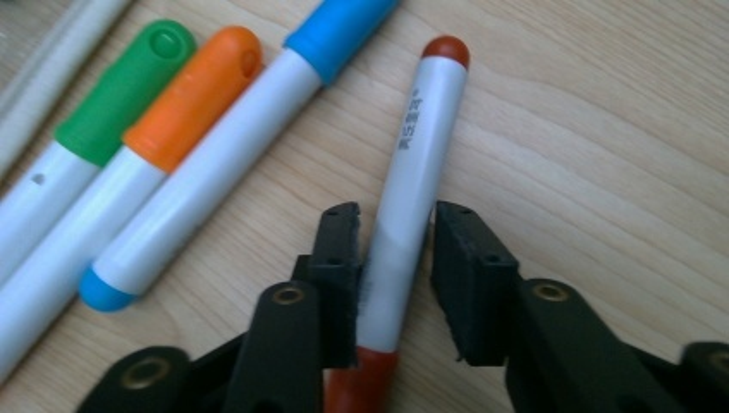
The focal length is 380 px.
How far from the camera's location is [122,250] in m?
0.10

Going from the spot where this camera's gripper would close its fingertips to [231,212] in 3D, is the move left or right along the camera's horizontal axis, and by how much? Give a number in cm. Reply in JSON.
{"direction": "left", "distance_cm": 4.9}

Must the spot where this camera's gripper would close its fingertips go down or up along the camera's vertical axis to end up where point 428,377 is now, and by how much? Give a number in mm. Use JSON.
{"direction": "down", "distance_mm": 43}

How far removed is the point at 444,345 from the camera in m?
0.11

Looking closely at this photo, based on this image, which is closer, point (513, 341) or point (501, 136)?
point (513, 341)

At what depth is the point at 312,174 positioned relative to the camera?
0.12m

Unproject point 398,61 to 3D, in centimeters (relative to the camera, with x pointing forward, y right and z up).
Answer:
(11.9, 1.1, 4.6)

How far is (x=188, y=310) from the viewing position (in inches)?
4.36

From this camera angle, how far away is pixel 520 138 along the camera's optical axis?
11.5 cm

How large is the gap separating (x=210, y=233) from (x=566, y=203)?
10.8cm

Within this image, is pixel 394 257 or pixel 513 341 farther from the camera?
pixel 394 257

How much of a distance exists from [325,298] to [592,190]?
0.296 feet

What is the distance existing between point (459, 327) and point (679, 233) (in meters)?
0.08

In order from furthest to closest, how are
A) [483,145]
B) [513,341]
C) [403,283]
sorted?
[483,145] → [403,283] → [513,341]

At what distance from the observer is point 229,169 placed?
105 mm

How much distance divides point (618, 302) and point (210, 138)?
0.414 ft

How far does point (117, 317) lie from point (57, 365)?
0.071 ft

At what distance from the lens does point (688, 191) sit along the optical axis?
0.11 m

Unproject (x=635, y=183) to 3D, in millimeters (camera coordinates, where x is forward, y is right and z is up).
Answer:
(113, 82, 7)

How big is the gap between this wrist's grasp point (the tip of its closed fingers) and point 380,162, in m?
0.02

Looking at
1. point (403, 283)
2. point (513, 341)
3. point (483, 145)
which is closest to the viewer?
point (513, 341)

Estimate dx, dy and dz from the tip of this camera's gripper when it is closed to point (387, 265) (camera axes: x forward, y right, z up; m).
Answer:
(-0.013, -0.003, -0.009)

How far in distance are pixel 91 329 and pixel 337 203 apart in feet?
0.27

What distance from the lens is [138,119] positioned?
0.11 metres

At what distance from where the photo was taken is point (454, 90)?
10.6 centimetres

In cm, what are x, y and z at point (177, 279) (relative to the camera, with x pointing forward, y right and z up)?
(11.2, -5.6, -2.2)

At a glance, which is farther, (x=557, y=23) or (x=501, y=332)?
(x=557, y=23)
